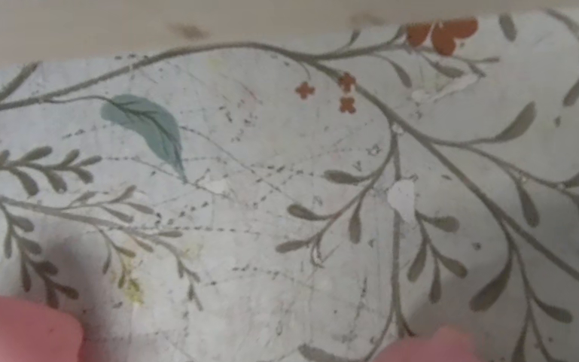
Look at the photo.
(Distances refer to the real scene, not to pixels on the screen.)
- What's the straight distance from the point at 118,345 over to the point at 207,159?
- The distance of the point at 118,345 from the point at 207,159 is about 45 millimetres.
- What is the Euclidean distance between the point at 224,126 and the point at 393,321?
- The segment joining the point at 224,126 and the point at 393,321 has a length of 58 millimetres.
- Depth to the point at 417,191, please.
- As far as I can tell, the point at 417,191 is 110 millimetres from the camera.
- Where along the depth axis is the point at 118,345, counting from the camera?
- From the lens, the point at 118,345 is about 128 millimetres away.
